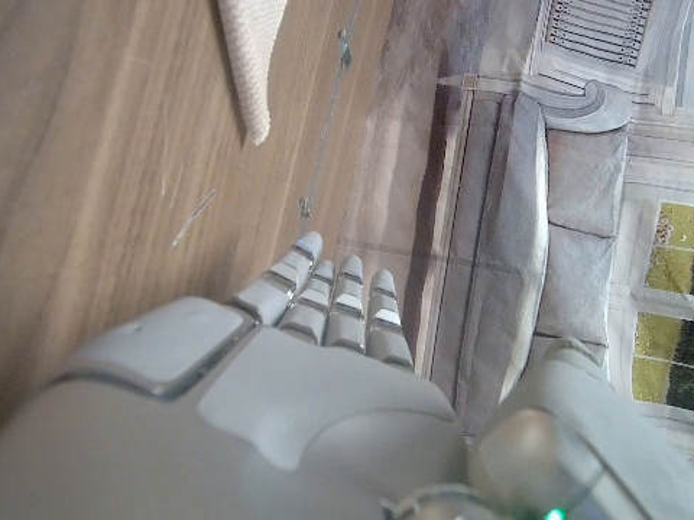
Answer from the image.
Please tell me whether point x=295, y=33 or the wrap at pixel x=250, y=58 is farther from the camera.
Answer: Point x=295, y=33
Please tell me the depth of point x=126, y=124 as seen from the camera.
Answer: Approx. 4.6 inches
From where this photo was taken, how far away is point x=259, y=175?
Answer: Approx. 9.1 inches
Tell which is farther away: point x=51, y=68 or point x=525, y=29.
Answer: Point x=525, y=29
